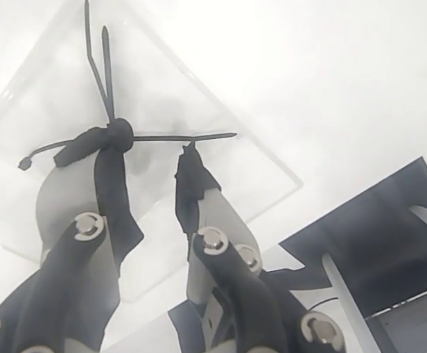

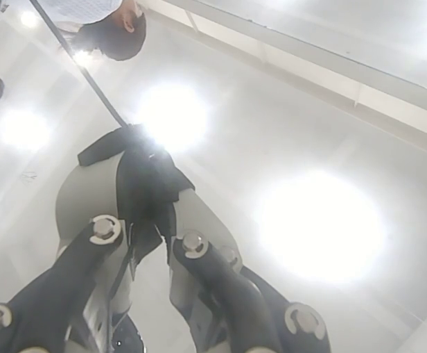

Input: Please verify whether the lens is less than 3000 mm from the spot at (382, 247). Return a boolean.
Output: false
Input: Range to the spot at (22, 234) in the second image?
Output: 4484 mm
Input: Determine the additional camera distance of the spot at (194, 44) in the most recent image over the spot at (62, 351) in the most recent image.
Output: 5499 mm
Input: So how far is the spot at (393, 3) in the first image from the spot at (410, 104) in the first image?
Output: 50 mm
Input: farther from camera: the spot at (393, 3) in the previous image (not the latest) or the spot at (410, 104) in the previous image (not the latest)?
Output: the spot at (410, 104) in the previous image (not the latest)
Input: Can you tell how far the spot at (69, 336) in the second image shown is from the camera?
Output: 69 mm
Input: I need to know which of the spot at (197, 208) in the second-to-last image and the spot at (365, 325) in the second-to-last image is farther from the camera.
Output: the spot at (365, 325) in the second-to-last image
